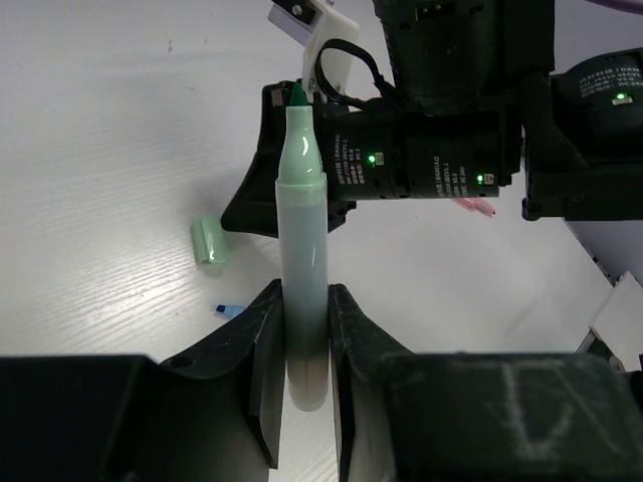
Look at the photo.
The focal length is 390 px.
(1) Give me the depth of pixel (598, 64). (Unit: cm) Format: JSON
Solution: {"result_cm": 19.1}
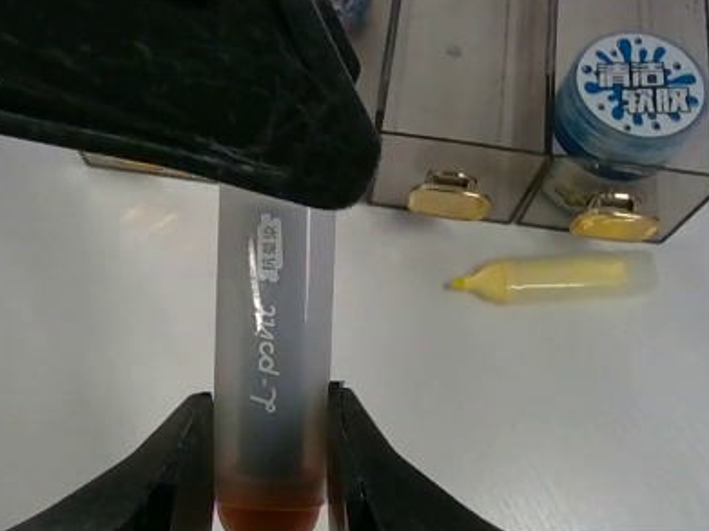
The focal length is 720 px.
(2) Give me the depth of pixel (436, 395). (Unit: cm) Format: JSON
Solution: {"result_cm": 34.8}
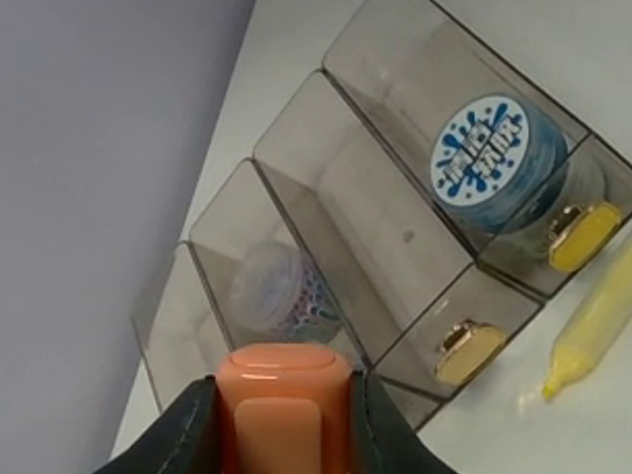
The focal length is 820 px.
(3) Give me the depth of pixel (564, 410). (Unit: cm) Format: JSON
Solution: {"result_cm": 39.5}
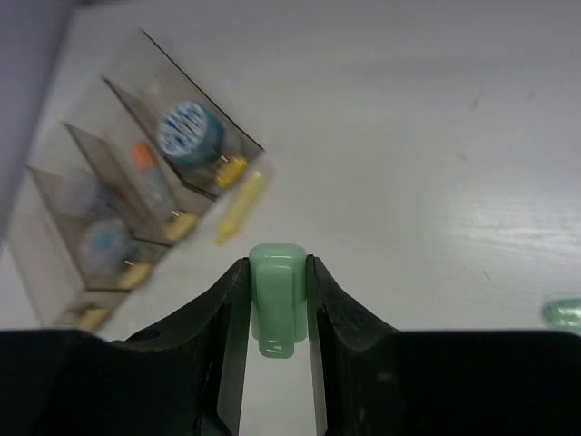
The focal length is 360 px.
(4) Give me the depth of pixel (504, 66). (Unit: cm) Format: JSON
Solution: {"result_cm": 32.6}
